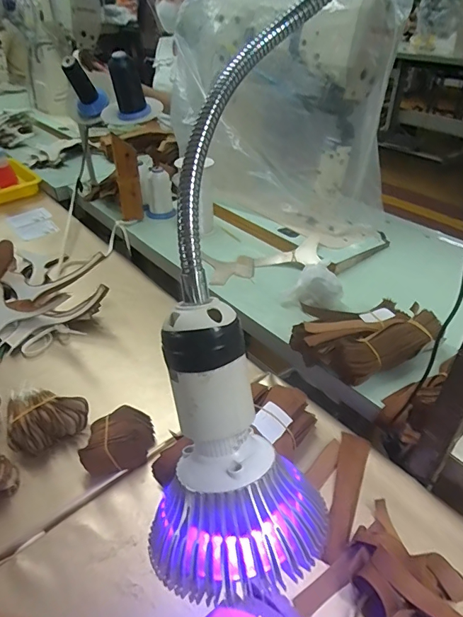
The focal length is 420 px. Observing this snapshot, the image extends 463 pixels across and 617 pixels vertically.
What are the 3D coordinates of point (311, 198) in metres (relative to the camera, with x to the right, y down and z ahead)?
(0.170, -0.235, 0.898)

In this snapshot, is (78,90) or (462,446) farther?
(78,90)

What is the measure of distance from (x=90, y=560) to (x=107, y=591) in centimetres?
3.5

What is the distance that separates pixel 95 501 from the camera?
1.597 feet

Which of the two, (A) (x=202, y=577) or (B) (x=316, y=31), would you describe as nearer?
(A) (x=202, y=577)

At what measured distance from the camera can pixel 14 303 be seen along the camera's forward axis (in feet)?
2.293

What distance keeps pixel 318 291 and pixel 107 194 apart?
57.7 cm

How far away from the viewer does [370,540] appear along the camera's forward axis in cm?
41.8

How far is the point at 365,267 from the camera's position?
0.972 m

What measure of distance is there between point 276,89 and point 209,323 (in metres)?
0.765

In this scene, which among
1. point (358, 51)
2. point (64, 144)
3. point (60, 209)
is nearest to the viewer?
point (358, 51)

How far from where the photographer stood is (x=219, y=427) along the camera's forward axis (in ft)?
0.622

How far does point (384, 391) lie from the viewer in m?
0.572

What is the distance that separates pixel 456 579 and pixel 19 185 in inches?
44.39

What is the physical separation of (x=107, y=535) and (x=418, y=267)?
815 mm

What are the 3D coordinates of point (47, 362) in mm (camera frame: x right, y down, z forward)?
(-290, 85, 663)

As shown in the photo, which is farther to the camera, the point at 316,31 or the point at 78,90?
the point at 78,90

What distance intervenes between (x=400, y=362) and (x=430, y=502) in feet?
0.597

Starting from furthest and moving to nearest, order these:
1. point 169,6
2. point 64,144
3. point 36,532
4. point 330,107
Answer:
1. point 169,6
2. point 64,144
3. point 330,107
4. point 36,532

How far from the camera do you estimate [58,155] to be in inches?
46.85

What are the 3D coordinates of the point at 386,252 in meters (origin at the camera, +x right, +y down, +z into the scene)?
(0.356, -0.127, 0.962)

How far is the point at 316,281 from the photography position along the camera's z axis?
69.9 centimetres

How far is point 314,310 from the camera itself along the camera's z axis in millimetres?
683
